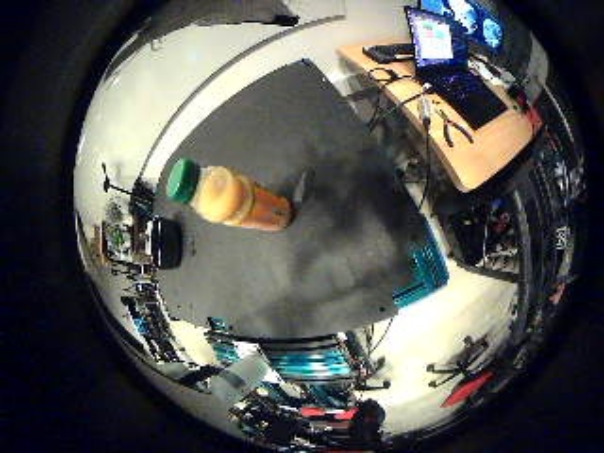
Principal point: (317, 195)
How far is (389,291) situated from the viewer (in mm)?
192

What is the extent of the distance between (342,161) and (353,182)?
0.049m

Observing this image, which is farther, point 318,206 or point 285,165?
point 285,165

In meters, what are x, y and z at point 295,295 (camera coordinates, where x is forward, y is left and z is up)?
(0.222, 0.057, -0.184)

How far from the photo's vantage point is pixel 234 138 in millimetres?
397

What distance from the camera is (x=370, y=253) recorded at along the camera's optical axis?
0.719 ft

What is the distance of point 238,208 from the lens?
140 mm

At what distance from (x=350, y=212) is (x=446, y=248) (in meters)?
1.002

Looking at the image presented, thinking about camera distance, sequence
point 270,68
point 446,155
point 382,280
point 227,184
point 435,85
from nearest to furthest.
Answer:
point 227,184
point 382,280
point 446,155
point 435,85
point 270,68

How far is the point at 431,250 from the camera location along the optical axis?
20.7cm

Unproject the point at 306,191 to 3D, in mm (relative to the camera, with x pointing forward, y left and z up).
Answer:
(278, 39, 3)

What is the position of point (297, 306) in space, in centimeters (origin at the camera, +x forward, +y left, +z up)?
(21.4, 5.4, -20.4)

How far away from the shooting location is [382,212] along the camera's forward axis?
234 mm

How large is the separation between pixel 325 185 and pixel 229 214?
17.5cm

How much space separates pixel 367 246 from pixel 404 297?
0.117 m

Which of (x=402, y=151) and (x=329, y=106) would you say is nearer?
(x=329, y=106)

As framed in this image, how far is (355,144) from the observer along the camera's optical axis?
11.23 inches

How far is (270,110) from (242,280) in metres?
0.465

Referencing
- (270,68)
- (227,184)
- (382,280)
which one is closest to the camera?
(227,184)

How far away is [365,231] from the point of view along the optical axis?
232 mm

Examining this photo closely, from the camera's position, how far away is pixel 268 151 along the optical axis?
13.21 inches

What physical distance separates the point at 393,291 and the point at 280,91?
0.617m

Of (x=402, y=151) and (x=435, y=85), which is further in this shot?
(x=402, y=151)
